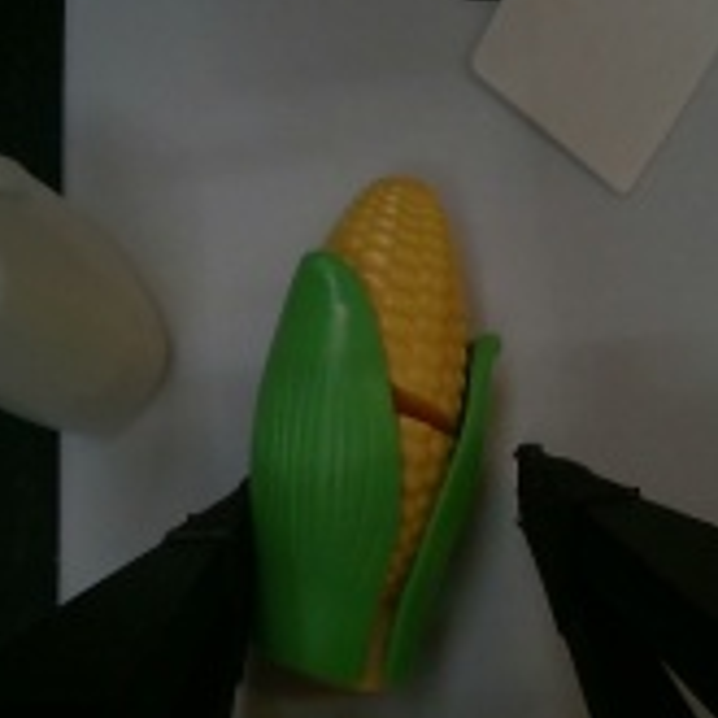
Prompt: Which one's nearer, the white bottle at pixel x=2, y=263 or the white card at pixel x=650, y=23? Answer in a sentence.
Response: Between the white bottle at pixel x=2, y=263 and the white card at pixel x=650, y=23, the lens is nearest to the white bottle.

Prompt: How far is the white board at pixel x=211, y=89 from the white bottle at pixel x=2, y=263 (millimetres)? Answer in a sentence.
Response: A straight line from the white board at pixel x=211, y=89 to the white bottle at pixel x=2, y=263 would be 72 mm long.

Prompt: How far away does the white board at pixel x=211, y=89 sit from the point where this was shot (millimetres)? Answer in a sentence.
Response: The z-distance from the camera to the white board at pixel x=211, y=89 is 169 mm.

Prompt: From this vantage point, how far off is the light-green corn husk at pixel x=332, y=480 (millimetres)? Answer in a sentence.
Response: Looking through the camera, the light-green corn husk at pixel x=332, y=480 is about 120 mm away.

Prompt: How far is the point at x=80, y=502 from me, looking through this camera (millimetres)? Answer in a sentence.
Response: The camera is separated from the point at x=80, y=502 by 158 mm.

